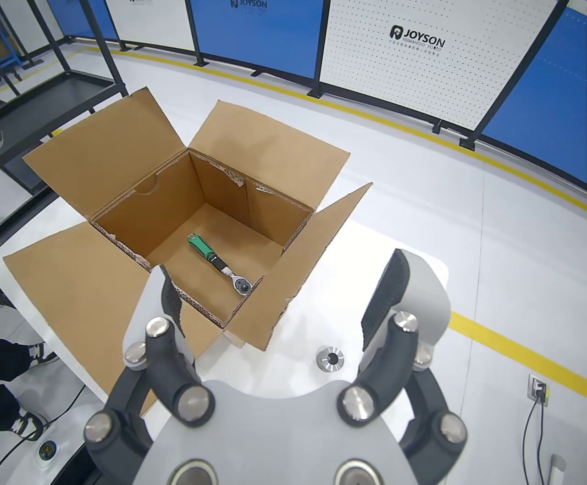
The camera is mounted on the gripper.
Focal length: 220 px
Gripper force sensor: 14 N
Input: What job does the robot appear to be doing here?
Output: Packing parts or tools into a box
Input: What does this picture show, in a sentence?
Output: It shows a robot gripper over a white table with an open cardboard box holding a hand tool, and a round metal part lying nearby.
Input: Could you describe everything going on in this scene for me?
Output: A two-fingered gripper is held open above a white table with an open cardboard box, which has a green and black ratchet-like tool inside. A small round metal part sits on the table beside the box. Behind it are a pale floor with yellow lines and a row of blue and white panels, some with the word JOYSON on them.
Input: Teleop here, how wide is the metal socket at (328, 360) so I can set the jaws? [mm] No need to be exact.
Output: Roughly 52mm.
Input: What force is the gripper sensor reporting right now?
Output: The gripper force sensor reads 14 N.
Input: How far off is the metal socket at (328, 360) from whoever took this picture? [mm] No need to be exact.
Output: About 405mm from the camera.
